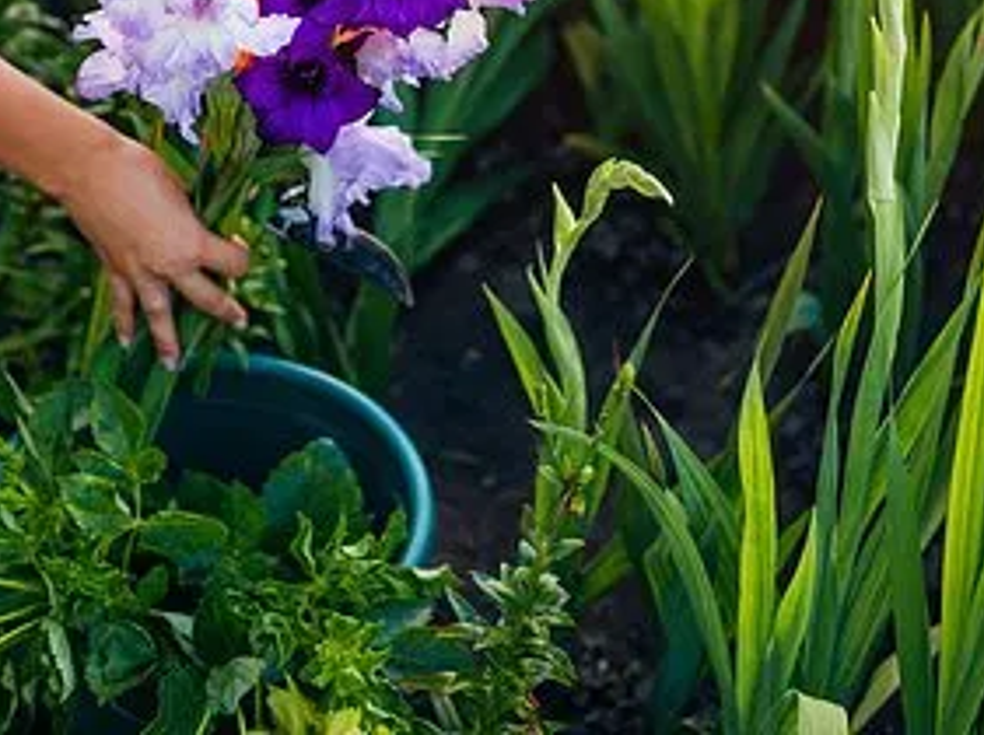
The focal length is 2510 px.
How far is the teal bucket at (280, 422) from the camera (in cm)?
194.7
